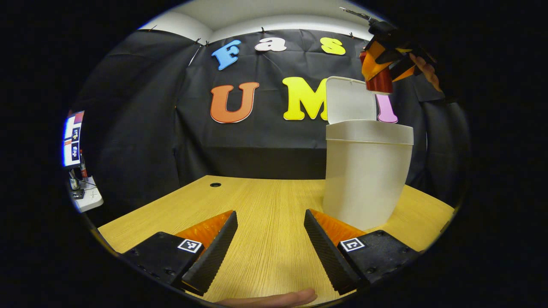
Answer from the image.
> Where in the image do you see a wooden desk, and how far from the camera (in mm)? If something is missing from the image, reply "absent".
(265, 201), 428 mm
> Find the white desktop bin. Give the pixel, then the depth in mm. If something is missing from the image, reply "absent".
(366, 171), 206 mm
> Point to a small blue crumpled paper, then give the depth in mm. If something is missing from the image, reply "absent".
absent
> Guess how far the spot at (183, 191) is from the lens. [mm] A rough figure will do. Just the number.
465
